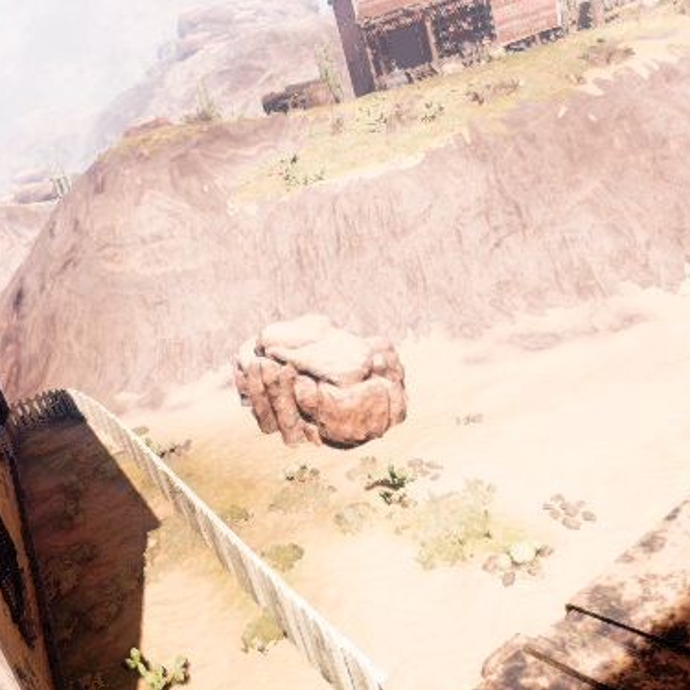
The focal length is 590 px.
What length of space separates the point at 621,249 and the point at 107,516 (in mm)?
13627

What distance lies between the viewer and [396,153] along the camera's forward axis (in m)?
18.6

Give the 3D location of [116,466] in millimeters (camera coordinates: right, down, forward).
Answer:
(-5339, 2801, 13306)

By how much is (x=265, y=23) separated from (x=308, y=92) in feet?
164

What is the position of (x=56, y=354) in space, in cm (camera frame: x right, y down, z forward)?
(-1057, 31, 2049)

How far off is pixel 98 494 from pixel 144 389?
19.6 feet

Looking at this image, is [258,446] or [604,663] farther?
[258,446]

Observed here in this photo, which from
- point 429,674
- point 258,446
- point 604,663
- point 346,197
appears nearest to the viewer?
point 604,663

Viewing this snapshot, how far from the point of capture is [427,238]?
656 inches

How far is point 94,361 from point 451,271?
12.2 meters

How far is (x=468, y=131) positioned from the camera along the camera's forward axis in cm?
1776

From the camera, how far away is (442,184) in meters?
16.8

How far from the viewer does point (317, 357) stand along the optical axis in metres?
12.3

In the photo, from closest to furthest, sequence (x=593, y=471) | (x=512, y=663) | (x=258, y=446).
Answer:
(x=512, y=663), (x=593, y=471), (x=258, y=446)

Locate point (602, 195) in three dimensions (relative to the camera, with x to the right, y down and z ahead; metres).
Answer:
(6.60, -3.92, 15.96)

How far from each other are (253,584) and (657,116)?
15.6 meters

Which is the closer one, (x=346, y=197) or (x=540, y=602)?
(x=540, y=602)

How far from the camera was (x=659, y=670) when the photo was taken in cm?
181

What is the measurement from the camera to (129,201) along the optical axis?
20.5 metres

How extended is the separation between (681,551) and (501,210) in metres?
15.1

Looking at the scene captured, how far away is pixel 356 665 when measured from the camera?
5.72m

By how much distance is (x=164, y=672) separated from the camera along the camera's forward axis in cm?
732
